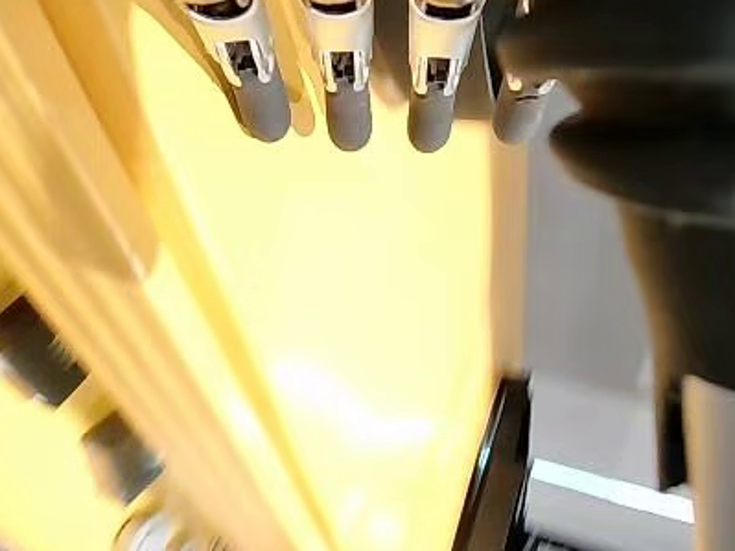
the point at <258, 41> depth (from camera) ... 12.0 cm.
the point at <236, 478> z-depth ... 19.4 cm.
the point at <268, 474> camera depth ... 19.4 cm.
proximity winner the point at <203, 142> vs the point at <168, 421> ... The point at <203, 142>.
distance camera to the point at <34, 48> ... 10.6 cm.
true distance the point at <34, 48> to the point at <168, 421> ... 11.8 cm.
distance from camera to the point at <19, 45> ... 10.4 cm.
